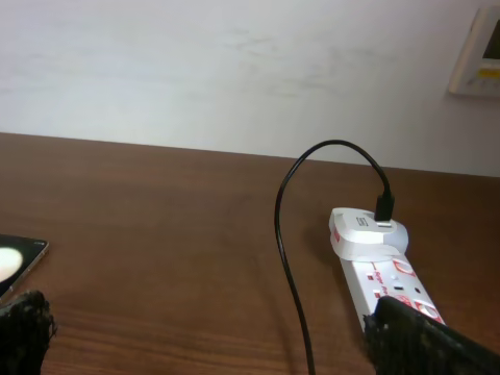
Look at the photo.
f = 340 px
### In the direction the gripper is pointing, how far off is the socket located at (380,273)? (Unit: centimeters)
18.9 centimeters

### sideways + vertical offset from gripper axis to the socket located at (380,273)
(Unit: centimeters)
16.0 centimeters right / 13.9 centimeters down

